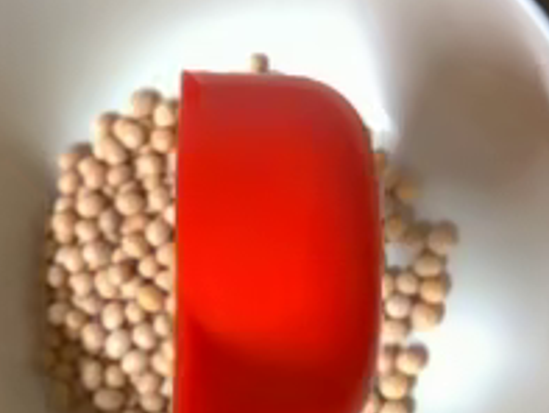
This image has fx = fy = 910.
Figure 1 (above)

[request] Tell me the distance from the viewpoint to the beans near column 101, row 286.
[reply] About 0.240 m.
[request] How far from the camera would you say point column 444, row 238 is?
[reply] About 0.233 m.
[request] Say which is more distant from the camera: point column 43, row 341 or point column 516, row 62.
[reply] Point column 43, row 341.
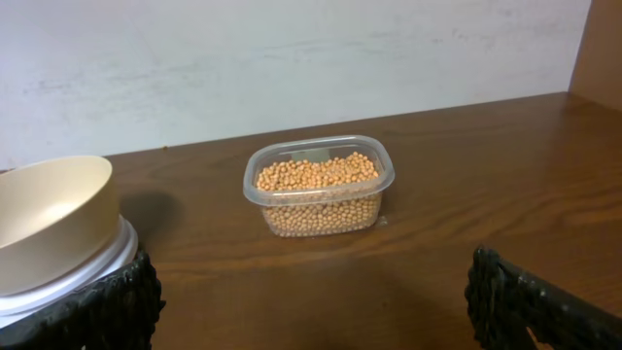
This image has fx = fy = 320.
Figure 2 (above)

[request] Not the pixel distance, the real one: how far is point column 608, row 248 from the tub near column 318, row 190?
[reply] About 0.271 m.
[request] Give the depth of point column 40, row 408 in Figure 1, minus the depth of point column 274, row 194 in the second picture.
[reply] -0.072 m.
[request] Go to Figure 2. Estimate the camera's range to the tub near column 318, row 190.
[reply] About 0.308 m.
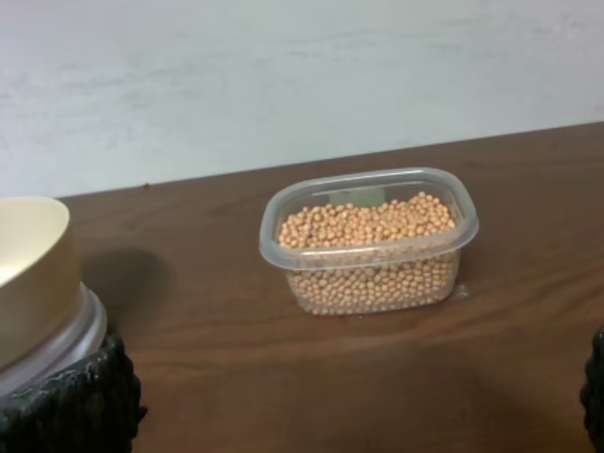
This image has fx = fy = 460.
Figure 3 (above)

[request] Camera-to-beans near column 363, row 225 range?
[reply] About 0.362 m.
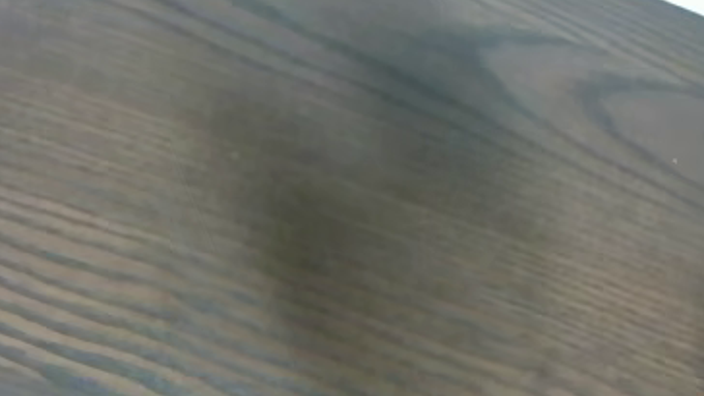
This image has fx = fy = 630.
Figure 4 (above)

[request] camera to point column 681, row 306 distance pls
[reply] About 0.343 m.
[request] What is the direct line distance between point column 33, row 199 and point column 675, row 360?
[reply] About 0.349 m.
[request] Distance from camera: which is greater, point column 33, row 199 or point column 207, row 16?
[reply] Point column 207, row 16.
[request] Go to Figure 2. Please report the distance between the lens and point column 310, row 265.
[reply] About 0.319 m.
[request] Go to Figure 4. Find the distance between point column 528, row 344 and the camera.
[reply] About 0.325 m.
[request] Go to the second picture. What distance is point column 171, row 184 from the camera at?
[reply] About 0.504 m.
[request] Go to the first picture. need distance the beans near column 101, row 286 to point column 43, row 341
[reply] About 0.025 m.
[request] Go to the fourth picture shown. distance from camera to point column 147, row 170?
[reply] About 0.337 m.
